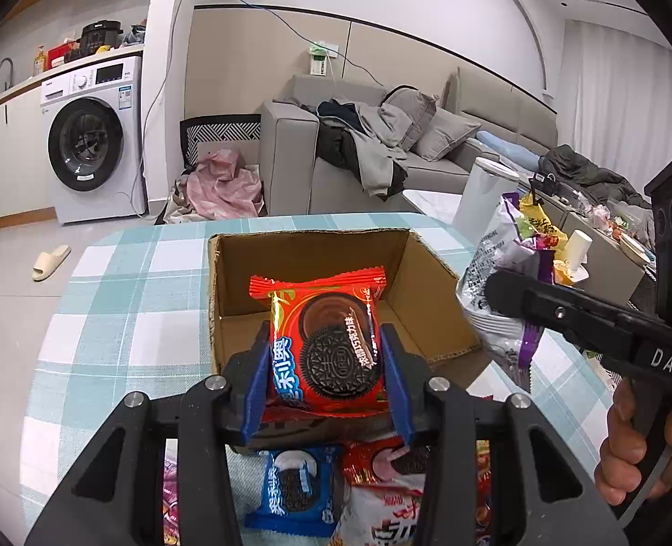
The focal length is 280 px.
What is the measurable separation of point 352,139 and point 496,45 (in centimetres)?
233.9

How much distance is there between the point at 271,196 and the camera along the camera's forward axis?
147.6cm

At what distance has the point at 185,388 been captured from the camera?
9.94 inches

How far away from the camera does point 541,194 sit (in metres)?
1.146

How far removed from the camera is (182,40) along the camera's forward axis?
111.6cm

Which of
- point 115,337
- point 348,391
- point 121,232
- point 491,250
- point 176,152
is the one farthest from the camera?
point 176,152

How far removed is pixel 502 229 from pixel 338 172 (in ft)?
4.715

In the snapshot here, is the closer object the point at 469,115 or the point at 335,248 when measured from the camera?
the point at 335,248

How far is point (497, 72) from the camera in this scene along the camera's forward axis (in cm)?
203.6

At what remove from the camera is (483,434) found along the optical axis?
0.221 feet

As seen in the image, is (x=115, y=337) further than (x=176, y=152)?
No

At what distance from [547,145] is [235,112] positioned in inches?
149.57

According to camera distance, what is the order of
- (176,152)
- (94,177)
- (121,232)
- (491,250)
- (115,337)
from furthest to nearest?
(176,152) → (94,177) → (121,232) → (115,337) → (491,250)

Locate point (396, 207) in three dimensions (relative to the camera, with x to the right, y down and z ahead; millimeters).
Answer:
(355, -376, 1582)

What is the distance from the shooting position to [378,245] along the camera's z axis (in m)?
0.335

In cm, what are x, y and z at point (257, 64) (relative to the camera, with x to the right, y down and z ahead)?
(-54.9, -146.0, 152.3)

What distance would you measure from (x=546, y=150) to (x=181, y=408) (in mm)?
4246

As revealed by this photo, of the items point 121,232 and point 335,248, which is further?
point 121,232

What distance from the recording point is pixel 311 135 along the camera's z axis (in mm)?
1313

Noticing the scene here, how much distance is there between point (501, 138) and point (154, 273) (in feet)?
10.505

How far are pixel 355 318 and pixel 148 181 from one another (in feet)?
5.947

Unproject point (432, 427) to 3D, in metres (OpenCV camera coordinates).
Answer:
(0.027, 0.043, 0.066)

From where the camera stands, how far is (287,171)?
1.404m
